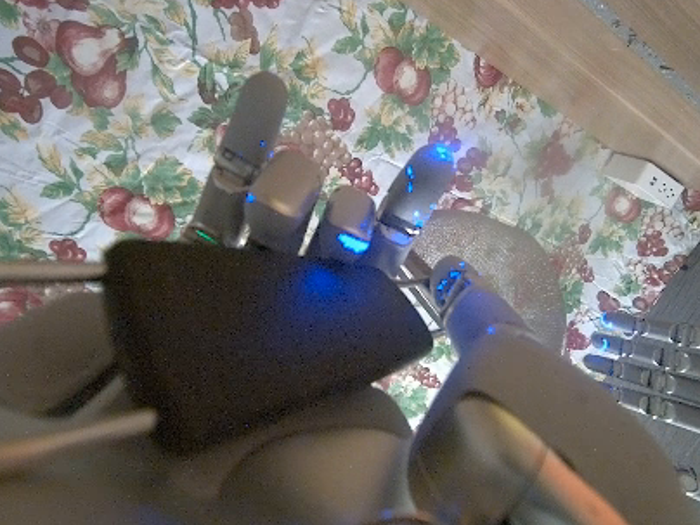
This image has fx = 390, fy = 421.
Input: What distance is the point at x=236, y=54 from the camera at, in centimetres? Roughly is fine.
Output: Estimated at 49cm.
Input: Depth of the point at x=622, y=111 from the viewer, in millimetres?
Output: 544mm.
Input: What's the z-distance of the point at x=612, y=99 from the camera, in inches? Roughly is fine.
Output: Estimated at 21in.
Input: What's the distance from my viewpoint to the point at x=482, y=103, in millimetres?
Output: Around 628mm.
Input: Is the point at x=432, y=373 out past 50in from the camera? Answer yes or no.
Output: No
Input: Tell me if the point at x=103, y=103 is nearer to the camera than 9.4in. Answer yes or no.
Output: No
